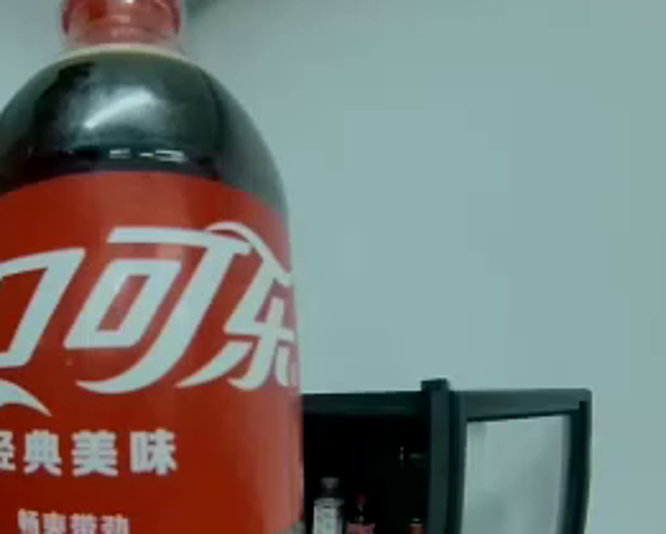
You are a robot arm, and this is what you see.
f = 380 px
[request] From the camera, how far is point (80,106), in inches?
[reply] around 2.8 in
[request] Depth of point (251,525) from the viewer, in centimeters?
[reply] around 6.4 cm
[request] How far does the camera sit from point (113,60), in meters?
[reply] around 0.081 m
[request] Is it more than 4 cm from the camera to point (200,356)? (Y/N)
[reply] Y
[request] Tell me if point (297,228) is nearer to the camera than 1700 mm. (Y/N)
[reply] Y
